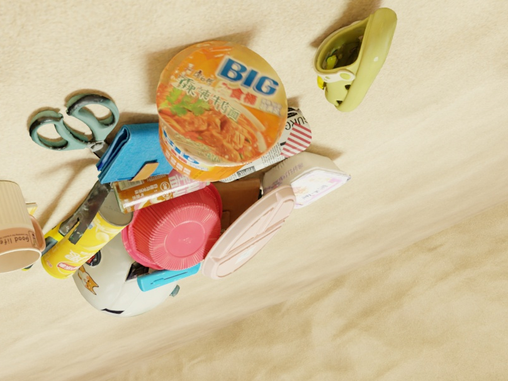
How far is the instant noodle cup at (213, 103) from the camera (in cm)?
69.1
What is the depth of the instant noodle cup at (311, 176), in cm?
113.2
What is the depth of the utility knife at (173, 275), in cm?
107.8
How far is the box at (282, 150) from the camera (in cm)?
87.8
